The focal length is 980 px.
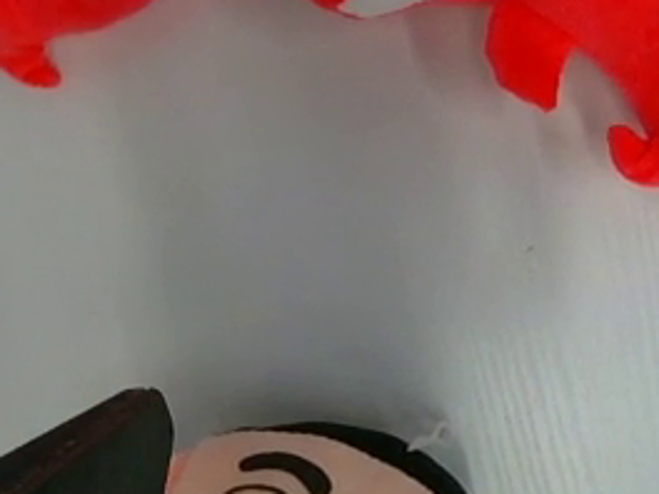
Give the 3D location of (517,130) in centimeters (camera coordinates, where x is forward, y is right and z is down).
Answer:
(36.9, 7.2, -4.4)

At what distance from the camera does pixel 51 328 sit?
39.5cm

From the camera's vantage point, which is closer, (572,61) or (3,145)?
(572,61)

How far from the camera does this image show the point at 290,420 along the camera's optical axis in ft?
1.267

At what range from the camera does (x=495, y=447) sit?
37.8 cm

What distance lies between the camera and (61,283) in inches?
15.48

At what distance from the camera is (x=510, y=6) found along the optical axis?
12.51 inches

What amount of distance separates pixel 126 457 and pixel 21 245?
277 millimetres

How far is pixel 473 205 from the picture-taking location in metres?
0.373

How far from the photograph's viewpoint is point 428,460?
0.345 m

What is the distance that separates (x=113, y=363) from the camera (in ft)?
1.289

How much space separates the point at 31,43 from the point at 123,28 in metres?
0.036

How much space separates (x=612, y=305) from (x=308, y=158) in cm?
13.0

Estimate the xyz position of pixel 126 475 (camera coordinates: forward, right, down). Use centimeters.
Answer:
(13.5, -2.7, 3.1)

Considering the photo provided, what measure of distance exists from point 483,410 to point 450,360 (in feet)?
0.078

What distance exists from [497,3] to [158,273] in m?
0.166

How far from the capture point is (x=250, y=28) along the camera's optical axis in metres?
0.378

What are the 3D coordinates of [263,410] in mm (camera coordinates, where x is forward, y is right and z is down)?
(387, -25, 65)

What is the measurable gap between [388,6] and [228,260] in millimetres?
124
